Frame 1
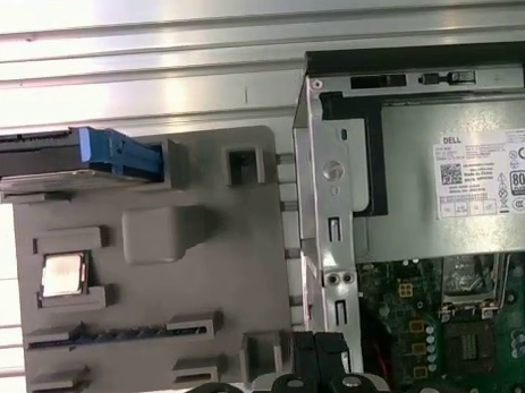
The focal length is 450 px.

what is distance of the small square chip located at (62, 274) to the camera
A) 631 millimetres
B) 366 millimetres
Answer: B)
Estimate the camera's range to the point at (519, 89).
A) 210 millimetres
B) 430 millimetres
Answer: A)
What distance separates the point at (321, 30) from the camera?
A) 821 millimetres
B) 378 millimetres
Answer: B)
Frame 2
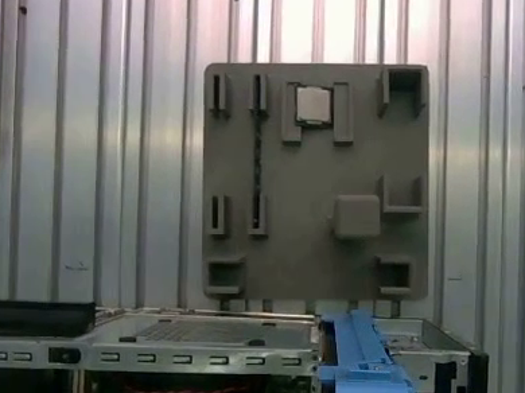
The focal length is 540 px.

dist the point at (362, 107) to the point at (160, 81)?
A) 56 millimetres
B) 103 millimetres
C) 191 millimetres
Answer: C)
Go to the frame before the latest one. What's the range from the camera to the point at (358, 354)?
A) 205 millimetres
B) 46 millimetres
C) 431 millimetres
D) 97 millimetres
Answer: A)
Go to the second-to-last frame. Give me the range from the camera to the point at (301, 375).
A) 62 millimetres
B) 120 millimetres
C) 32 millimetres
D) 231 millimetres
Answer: B)
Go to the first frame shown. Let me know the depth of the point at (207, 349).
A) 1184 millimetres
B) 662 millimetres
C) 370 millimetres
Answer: C)
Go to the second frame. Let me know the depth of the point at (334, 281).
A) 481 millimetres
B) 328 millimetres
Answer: A)
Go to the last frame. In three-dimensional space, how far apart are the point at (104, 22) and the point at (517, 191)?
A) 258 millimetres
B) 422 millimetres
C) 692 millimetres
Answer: B)
